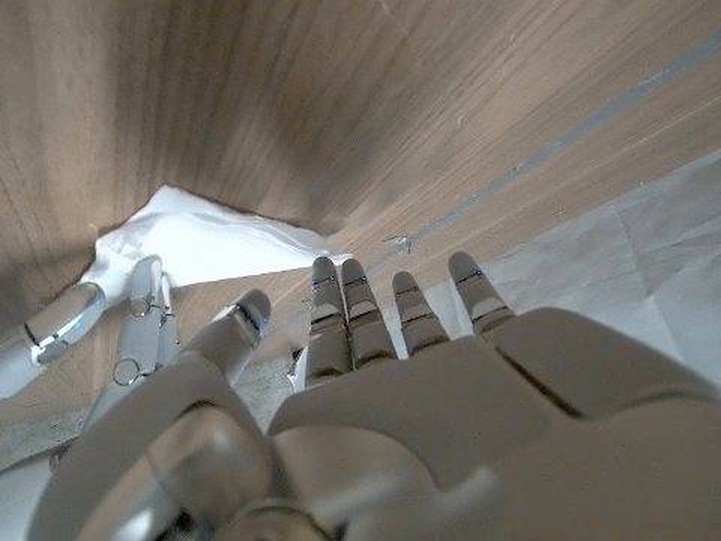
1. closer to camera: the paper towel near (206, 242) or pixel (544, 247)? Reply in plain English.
The nearer one is the paper towel near (206, 242).
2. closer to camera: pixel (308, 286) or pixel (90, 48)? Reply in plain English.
The nearer one is pixel (90, 48).
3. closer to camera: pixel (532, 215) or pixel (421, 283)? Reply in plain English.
The nearer one is pixel (532, 215).
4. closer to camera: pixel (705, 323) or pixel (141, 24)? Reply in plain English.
The nearer one is pixel (141, 24).
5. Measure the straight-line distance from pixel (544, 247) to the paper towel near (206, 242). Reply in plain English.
About 0.463 meters.
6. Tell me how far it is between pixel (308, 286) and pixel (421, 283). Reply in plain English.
0.255 meters
